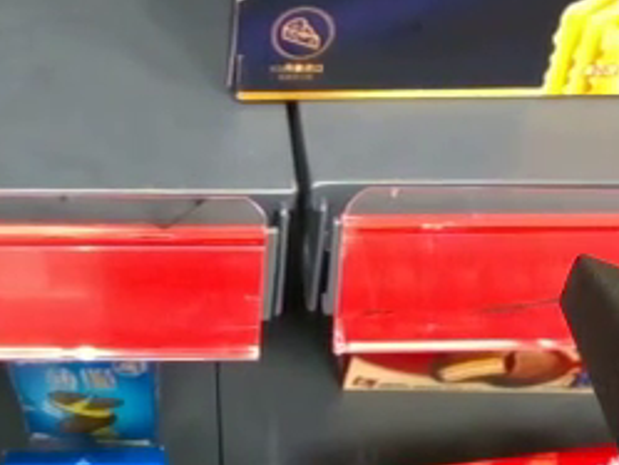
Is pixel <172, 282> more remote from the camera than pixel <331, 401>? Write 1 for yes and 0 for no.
0
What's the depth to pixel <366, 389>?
~66.1 cm
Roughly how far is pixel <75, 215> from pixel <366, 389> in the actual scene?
~48.2 cm
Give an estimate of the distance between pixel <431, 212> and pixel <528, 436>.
~48.5 cm
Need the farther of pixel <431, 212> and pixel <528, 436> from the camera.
Pixel <528, 436>
